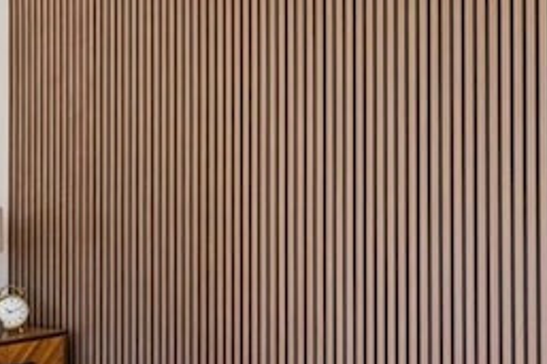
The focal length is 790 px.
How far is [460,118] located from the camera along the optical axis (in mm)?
2813

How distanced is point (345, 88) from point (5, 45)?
193 cm

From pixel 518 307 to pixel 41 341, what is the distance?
210 centimetres

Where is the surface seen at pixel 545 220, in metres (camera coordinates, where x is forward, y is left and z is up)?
(2.63, -0.94, -0.13)

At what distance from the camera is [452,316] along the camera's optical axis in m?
2.79

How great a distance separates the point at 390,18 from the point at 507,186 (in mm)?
789

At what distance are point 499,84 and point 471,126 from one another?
18 centimetres

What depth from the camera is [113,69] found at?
3.75m

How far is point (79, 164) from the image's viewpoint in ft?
12.5

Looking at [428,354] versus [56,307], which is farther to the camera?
[56,307]

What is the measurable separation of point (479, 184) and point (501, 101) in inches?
11.9

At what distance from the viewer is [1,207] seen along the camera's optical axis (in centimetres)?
401

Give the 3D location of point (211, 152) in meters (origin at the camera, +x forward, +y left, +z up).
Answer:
(3.42, 0.26, 0.13)

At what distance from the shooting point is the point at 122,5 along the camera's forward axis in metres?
3.73

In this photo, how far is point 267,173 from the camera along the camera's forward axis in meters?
3.27

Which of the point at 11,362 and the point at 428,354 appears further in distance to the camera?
the point at 11,362

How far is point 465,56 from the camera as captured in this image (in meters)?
2.82

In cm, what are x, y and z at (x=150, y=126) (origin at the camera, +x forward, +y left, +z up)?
(361, 55, 25)

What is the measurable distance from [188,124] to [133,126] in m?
0.32

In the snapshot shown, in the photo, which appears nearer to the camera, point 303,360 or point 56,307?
point 303,360

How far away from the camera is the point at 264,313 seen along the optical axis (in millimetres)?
3235
